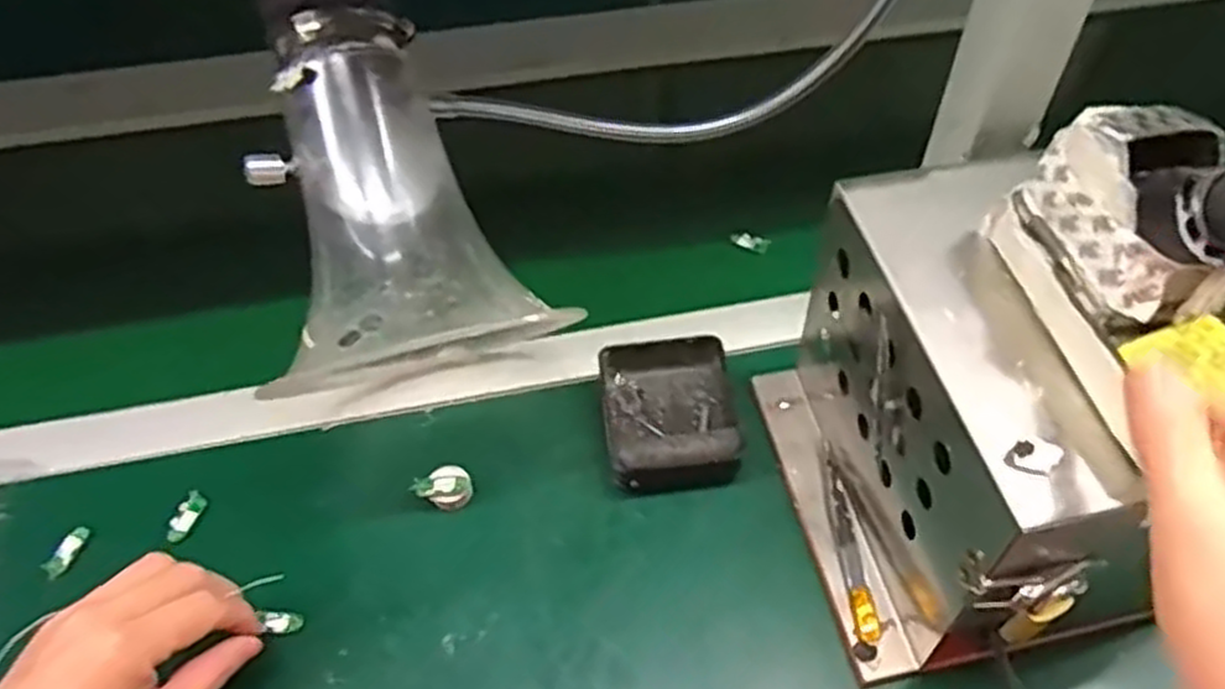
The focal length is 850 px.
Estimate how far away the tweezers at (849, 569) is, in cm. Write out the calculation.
Edge pixels: (827, 449), (867, 663)
Physical span parallel to the image plane ~ 12.0 cm
Span in the image = sqrt((867 - 827)**2 + (663 - 449)**2) = 218 px
Distance = focal length * physical span / span in the image = 850 * 12.0 / 218 = 46.8 cm
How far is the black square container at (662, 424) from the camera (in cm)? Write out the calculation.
Edge pixels: (670, 339), (670, 491)
Physical span parallel to the image plane ~ 9.2 cm
Span in the image = 491 - 339 = 152 px
Distance = focal length * physical span / span in the image = 850 * 9.2 / 152 = 51.4 cm
